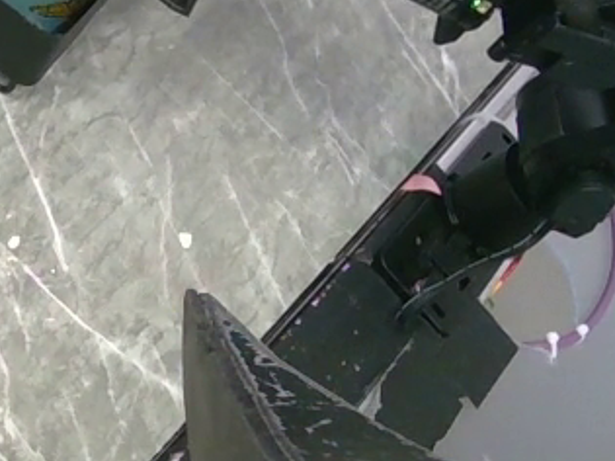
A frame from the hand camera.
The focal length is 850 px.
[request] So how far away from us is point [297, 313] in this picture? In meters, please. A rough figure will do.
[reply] Roughly 0.53 meters.
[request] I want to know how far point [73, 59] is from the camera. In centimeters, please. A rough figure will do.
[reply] 51 centimeters or so.
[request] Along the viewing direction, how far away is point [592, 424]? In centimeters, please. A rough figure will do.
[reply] It's roughly 63 centimeters from the lens.
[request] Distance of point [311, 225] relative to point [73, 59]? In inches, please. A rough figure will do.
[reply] Approximately 7 inches.
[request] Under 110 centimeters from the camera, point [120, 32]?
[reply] Yep.
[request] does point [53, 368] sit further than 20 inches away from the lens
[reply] Nope.
